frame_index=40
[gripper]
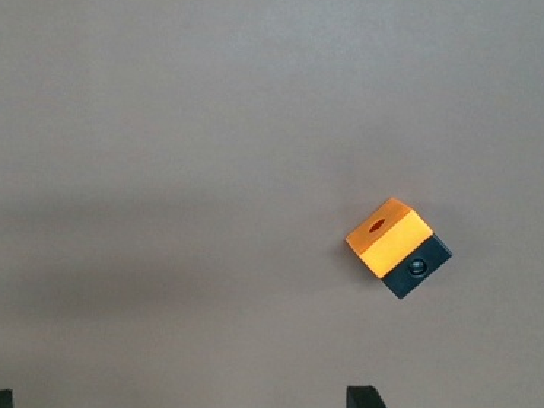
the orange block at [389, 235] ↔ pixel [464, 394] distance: 25.5 cm
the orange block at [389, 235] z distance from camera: 58.3 cm
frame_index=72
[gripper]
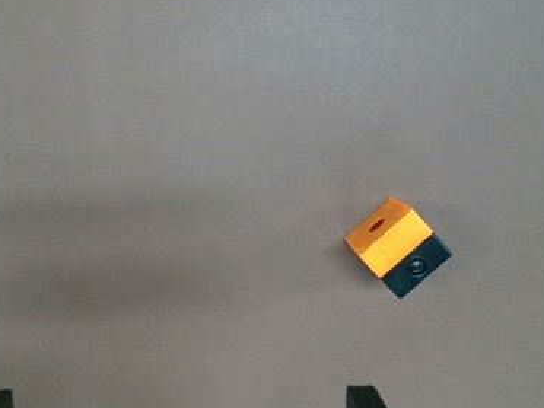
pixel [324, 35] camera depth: 60.7 cm
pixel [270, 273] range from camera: 65.5 cm
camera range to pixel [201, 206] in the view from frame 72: 63.4 cm
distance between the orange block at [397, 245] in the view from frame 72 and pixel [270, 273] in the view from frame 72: 15.1 cm
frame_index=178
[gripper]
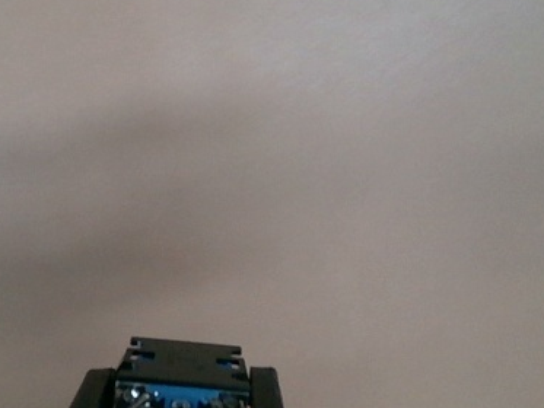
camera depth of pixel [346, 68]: 37.7 cm
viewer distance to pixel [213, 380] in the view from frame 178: 14.5 cm
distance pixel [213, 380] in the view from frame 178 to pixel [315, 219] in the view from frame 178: 25.9 cm
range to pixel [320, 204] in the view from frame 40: 64.3 cm
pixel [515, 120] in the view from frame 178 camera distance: 39.1 cm
